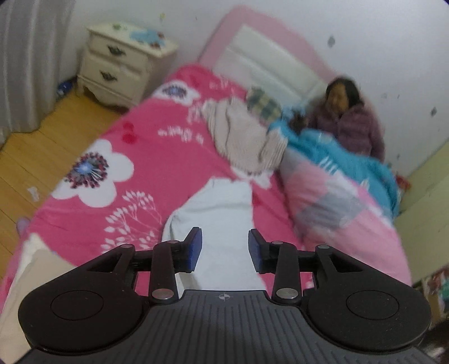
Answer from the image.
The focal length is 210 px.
Is the white garment at x=221, y=207 more in the foreground than the knitted garment at x=244, y=140? True or false?
=> True
Is the surface at x=259, y=4 more in the foreground than the quilt at x=337, y=196? True or false?
=> False
Is the seated person at x=353, y=123 more in the foreground than the surface at x=377, y=201? True or false?
=> False
